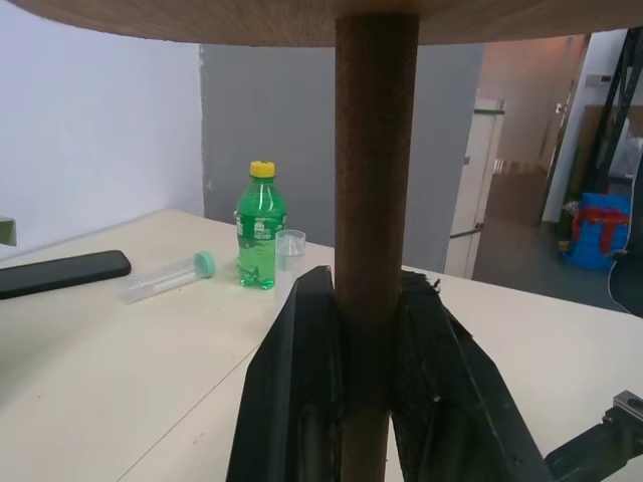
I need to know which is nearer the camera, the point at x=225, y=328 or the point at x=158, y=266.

the point at x=225, y=328

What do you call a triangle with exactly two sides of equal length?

An isosceles triangle

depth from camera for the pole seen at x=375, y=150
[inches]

2.6 inches

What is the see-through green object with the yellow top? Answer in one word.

Bottle

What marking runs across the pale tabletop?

A thin dark line

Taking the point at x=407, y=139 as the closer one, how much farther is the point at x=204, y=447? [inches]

8.7 inches

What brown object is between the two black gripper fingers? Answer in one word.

Pole

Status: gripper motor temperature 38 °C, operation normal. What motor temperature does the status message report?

The gripper motor temperature is 38 °C.

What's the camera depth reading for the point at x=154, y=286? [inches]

19.4 inches

